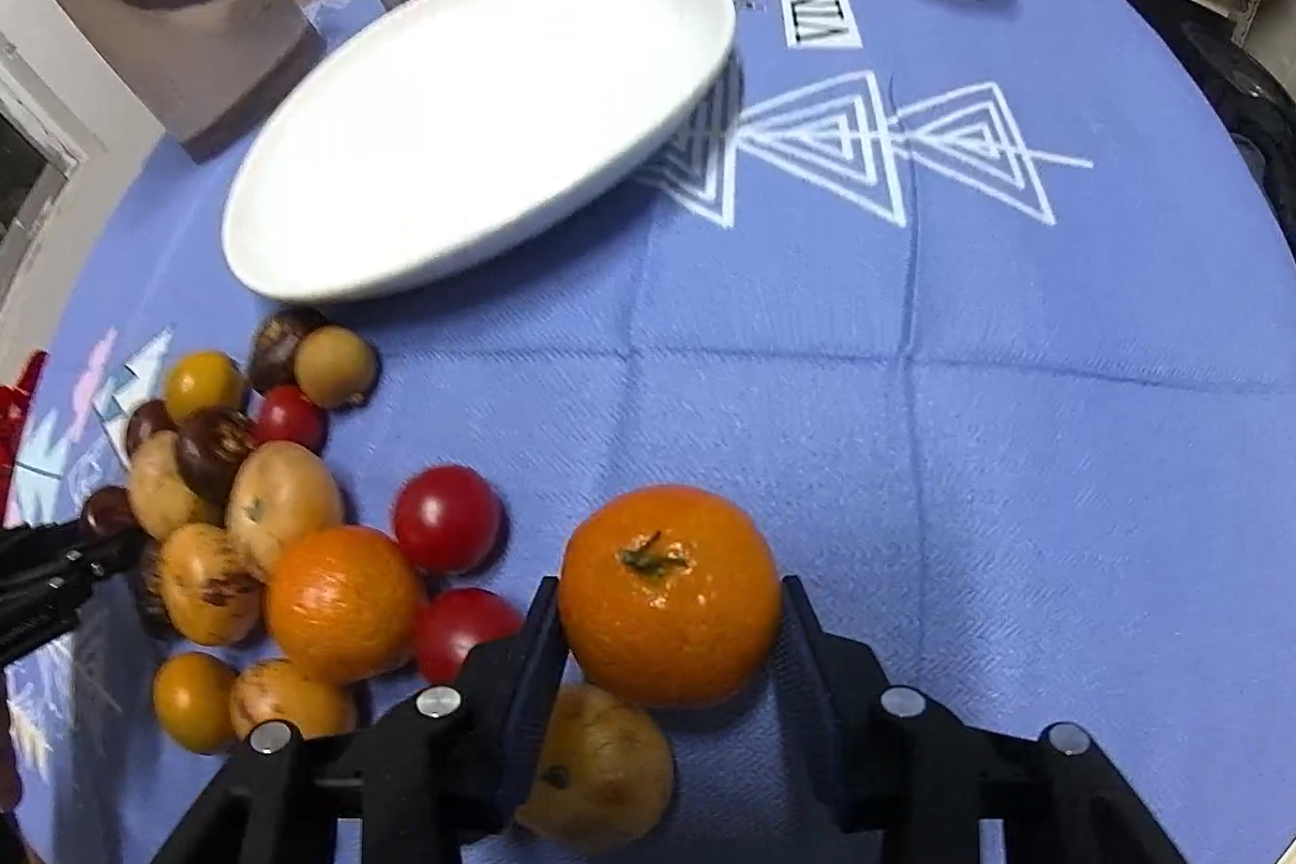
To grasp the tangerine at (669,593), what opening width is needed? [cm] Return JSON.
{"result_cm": 4.1}
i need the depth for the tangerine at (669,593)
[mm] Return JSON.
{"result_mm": 96}
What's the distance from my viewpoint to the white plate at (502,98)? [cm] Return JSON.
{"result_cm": 22.7}
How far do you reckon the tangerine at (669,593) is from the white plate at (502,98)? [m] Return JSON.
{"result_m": 0.244}
